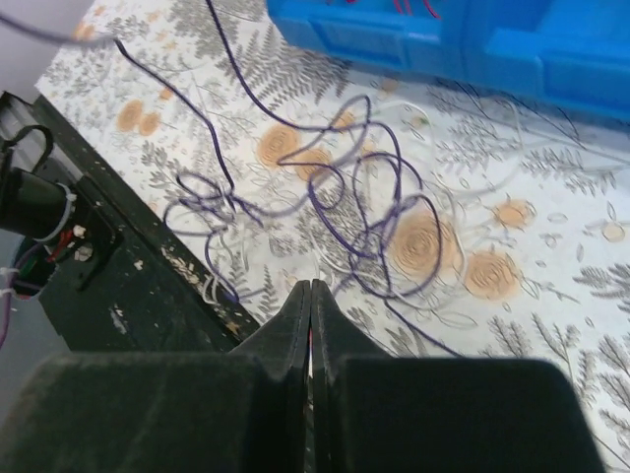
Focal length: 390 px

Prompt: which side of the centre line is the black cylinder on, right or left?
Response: left

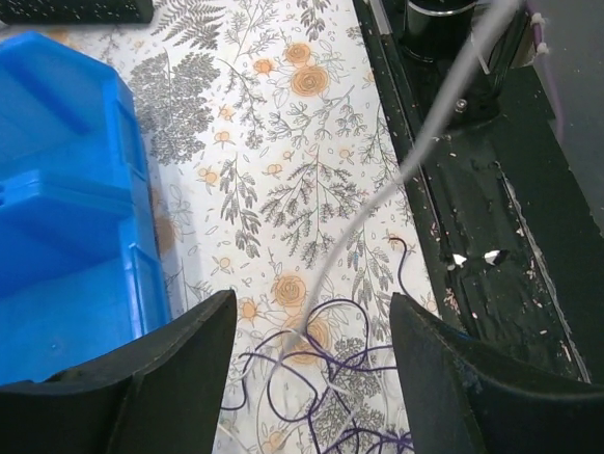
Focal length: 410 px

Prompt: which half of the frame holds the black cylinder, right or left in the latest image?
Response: right

